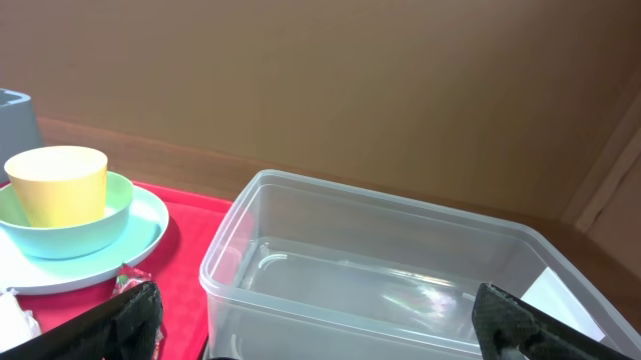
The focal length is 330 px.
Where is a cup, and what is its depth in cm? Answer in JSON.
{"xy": [56, 173], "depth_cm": 29.1}
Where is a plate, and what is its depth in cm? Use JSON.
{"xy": [38, 276], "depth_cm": 28.8}
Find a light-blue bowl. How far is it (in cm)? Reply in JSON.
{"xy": [50, 243], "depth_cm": 29.6}
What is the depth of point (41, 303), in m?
0.27
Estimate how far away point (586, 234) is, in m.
0.62
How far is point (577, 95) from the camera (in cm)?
54.6
